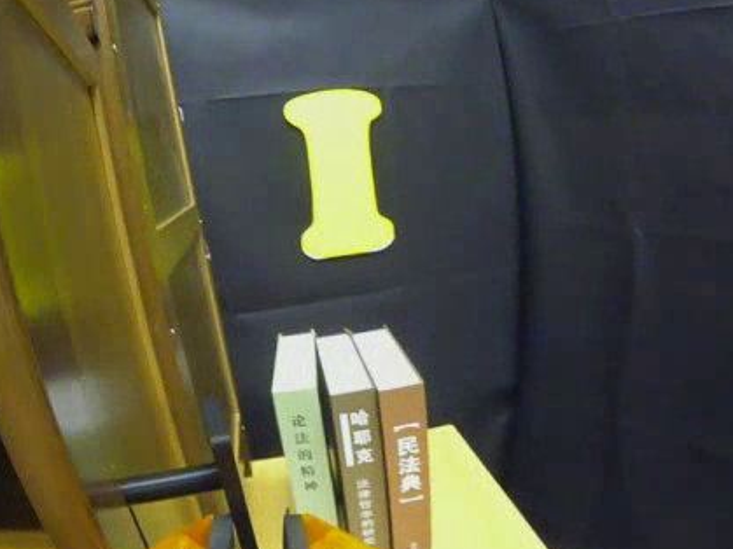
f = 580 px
[INFO] the spot at pixel (539, 69) vs the spot at pixel (273, 481) farther: The spot at pixel (539, 69).
[INFO] distance from the spot at pixel (539, 69) to the spot at pixel (202, 116): 616 millimeters.
[INFO] distance between the spot at pixel (273, 481) and the spot at pixel (509, 240): 671 millimeters.
[INFO] relative depth the spot at pixel (509, 240) wrt the spot at pixel (49, 448): 980 millimeters.
[INFO] range offset the spot at pixel (202, 116) behind the spot at pixel (35, 460): 749 millimeters.
[INFO] camera-to-spot at pixel (681, 354) distance: 782 millimeters.
